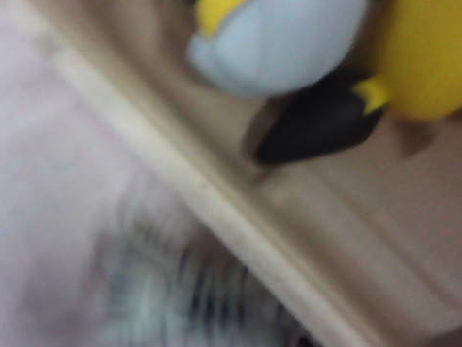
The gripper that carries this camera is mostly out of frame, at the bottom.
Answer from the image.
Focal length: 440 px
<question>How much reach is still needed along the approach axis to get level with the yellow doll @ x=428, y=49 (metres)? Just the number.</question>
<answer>0.03</answer>
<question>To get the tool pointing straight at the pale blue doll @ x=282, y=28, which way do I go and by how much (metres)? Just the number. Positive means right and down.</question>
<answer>0.03, -0.06</answer>
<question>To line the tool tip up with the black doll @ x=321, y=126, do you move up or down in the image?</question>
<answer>up</answer>
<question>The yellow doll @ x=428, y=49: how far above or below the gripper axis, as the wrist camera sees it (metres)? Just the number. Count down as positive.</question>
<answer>-0.06</answer>
